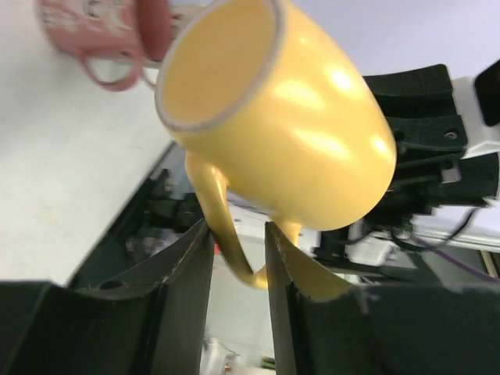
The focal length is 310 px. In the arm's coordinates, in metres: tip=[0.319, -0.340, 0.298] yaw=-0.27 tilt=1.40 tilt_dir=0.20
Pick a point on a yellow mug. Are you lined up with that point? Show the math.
Yellow mug: at (289, 133)
Where the gripper would land, going straight down: left of the picture
Error right in the picture ≈ -0.019 m, ignoring height (the point only appears right of the landing spot because of the viewpoint)
Error up in the picture ≈ 0.052 m
Picture right, in the arm's axes = (cos(yaw), sin(yaw)) = (cos(-0.27), sin(-0.27)) = (0.964, -0.267)
Picture up, in the arm's axes = (-sin(yaw), cos(yaw)) = (0.267, 0.964)
Move = error right × picture right + error up × picture up = -0.019 × (0.964, -0.267) + 0.052 × (0.267, 0.964) = (-0.004, 0.055) m
New position = tip + move = (0.319, -0.340) + (-0.004, 0.055) = (0.315, -0.285) m
Length of the move = √((-0.004)² + 0.055²) = 0.055 m
Lined up (within 0.02 m)? 0.055 ≥ 0.02, so no
